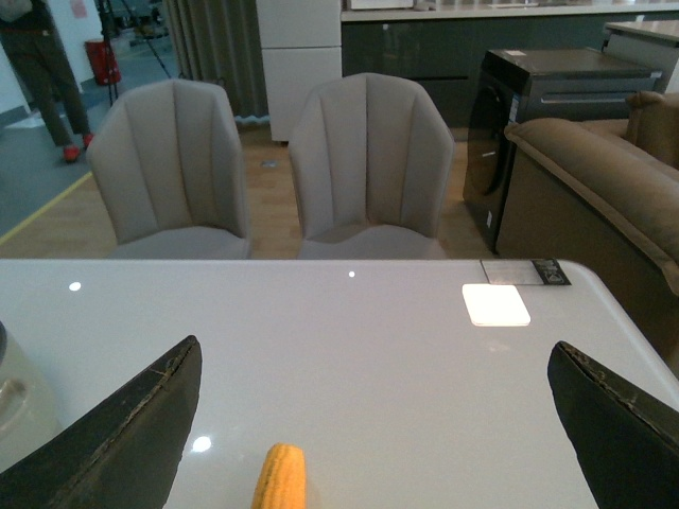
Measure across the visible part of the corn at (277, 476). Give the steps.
Real size ≈ 4.2 cm
Opposite edges: (259, 476), (306, 476)
Size in pixels = 306 - 259 = 47 px
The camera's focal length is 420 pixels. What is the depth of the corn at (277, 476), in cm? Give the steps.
Depth = focal length × real size / size in pixels = 420 × 4.2 / 47 = 37.5 cm
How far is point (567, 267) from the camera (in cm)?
75.1
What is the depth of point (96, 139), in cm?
117.8
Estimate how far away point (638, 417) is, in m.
0.07
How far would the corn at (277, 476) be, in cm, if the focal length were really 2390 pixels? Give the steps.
Depth = focal length × real size / size in pixels = 2390 × 4.2 / 47 = 213.6 cm
